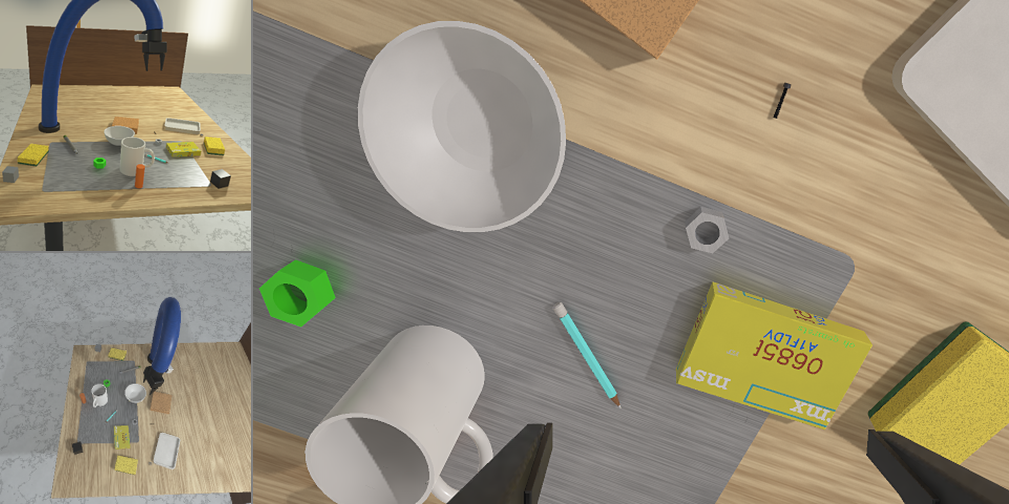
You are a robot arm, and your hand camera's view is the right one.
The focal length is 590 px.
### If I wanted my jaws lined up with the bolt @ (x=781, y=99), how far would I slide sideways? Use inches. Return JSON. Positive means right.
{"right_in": 3.1}

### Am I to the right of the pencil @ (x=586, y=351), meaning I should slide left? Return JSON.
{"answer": true}

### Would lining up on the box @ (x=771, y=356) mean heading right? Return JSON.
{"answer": true}

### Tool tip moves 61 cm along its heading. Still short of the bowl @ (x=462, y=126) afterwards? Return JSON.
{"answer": false}

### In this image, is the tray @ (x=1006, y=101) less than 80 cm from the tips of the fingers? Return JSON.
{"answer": true}

